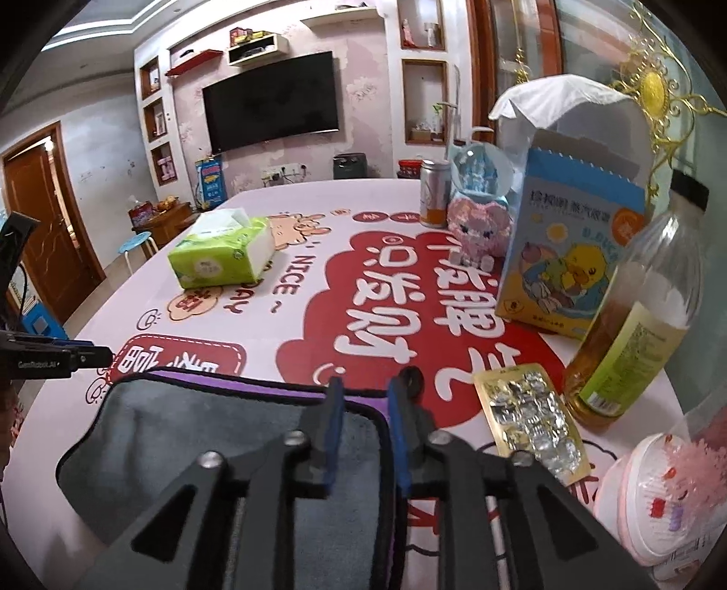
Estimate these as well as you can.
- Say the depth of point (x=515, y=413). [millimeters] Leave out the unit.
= 179
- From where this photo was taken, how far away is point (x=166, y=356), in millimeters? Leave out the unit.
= 254
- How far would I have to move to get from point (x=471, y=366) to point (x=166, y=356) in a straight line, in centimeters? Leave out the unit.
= 32.0
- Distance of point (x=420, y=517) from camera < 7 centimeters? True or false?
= false
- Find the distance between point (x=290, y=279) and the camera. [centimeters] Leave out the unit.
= 35.1
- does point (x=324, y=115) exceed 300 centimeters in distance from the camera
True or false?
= false
